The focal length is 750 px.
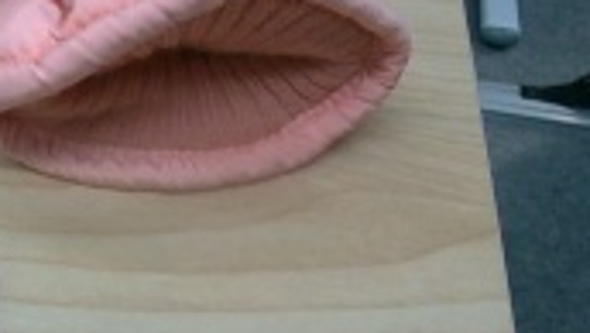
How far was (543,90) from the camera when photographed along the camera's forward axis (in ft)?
4.435

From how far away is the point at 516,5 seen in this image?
1.546m

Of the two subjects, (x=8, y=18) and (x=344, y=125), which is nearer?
(x=8, y=18)

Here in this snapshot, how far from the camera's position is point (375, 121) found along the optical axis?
0.671ft

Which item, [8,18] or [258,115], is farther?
[258,115]

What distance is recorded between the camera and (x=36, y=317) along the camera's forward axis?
0.141m

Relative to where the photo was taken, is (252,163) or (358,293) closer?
(358,293)

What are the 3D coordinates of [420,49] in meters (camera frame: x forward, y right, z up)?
(0.235, 0.037, 0.034)

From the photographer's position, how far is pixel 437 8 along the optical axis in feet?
0.839

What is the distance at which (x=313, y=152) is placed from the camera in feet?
0.605

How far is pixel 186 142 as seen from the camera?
0.175m

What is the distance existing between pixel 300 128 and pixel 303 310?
0.050 meters

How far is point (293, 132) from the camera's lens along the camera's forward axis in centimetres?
18.4

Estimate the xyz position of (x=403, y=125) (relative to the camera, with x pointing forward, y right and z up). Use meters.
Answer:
(0.204, 0.028, 0.010)

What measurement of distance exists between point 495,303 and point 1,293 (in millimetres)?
103

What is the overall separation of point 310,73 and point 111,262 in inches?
2.61

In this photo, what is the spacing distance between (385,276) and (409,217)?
2.0 centimetres

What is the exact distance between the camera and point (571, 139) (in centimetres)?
129.3

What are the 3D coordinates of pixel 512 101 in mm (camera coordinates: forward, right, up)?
(1353, 370, 107)

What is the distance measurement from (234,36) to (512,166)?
1117mm

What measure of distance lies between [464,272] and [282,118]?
2.20 inches
